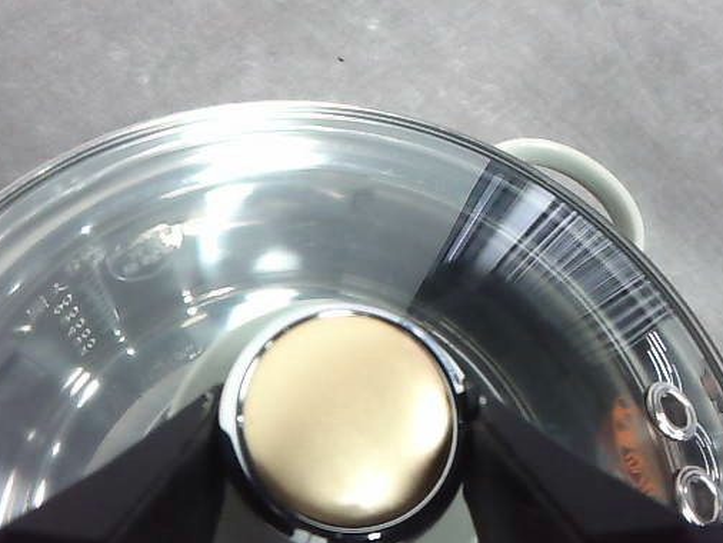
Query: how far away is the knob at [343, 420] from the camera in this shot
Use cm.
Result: 11.8 centimeters.
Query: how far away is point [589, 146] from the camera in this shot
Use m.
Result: 0.424 meters.
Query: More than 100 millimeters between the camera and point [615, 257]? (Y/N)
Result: Y.
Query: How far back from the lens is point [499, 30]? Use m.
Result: 0.464 meters.
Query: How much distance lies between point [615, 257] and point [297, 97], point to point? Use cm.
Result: 25.0 centimeters.
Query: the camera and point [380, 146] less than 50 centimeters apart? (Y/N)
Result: Y.
